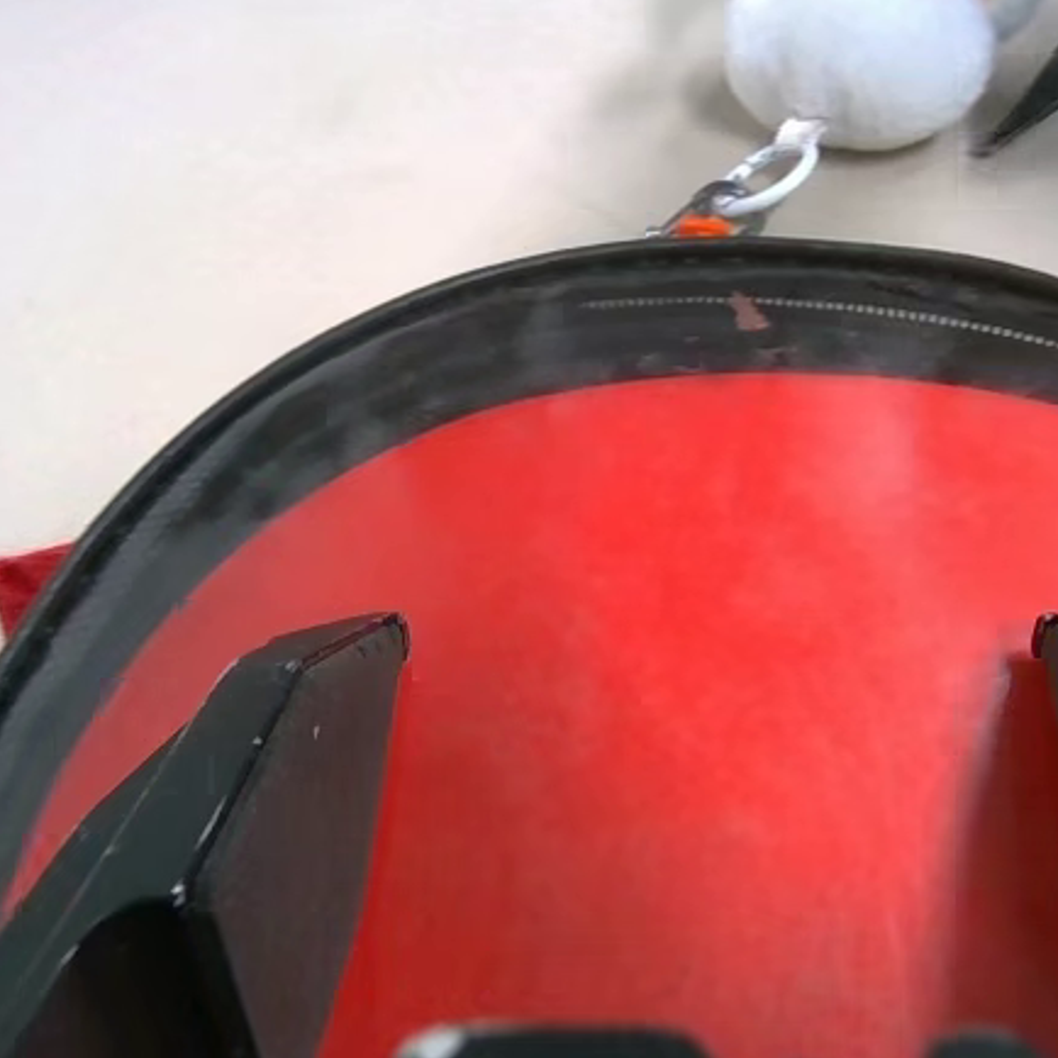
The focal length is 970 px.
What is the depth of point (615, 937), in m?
0.091
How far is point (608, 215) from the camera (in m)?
0.178
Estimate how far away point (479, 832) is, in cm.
9.9
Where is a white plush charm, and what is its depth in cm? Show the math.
Pixel: (881, 59)
Opposite edges: (727, 63), (990, 63)
Apparent size = 990 - 727 = 263 px
True size: about 5.0 cm
Depth = focal length * true size / apparent size = 970 * 5.0 / 263 = 18.4 cm
